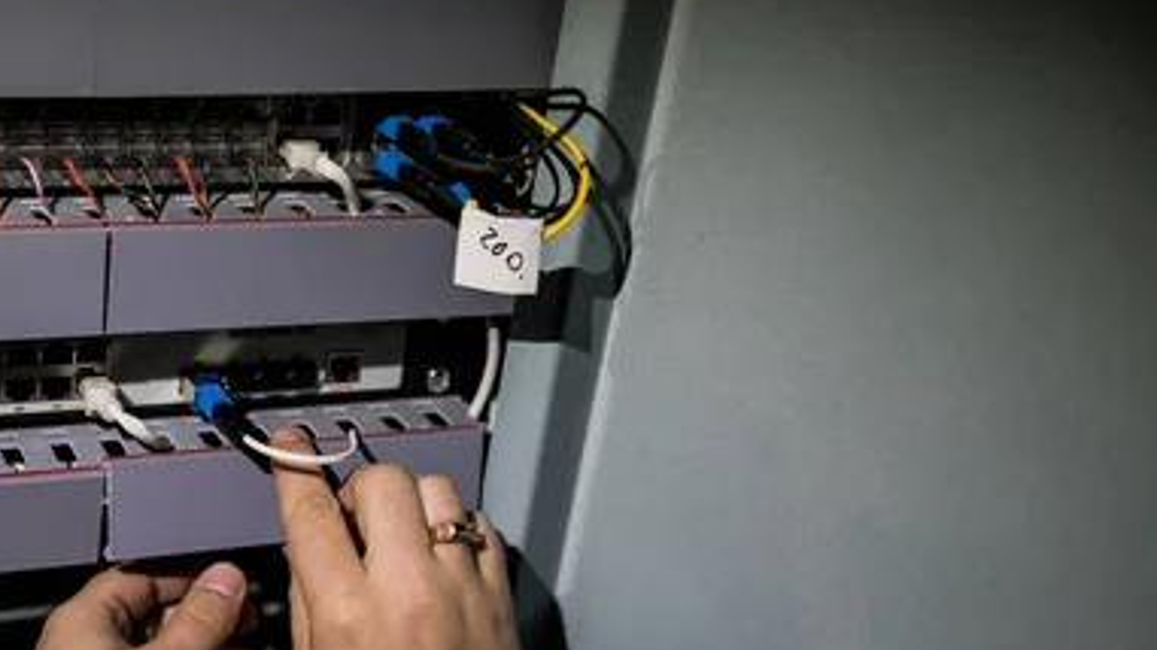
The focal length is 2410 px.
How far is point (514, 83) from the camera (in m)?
1.305
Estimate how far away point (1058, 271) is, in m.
1.129
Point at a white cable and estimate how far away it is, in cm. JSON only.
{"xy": [305, 457], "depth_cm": 129.7}
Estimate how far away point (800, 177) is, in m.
1.224
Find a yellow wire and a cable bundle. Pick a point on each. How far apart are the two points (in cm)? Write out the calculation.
Yellow wire: pixel (581, 174), depth ≈ 128.9 cm
Cable bundle: pixel (508, 162), depth ≈ 129.4 cm
Offset across the image ≈ 3.9 cm
Depth offset = 129.4 - 128.9 = 0.5 cm
Total distance = √(offset across the image² + depth offset²) = √(3.9² + 0.5²) = 3.9 cm
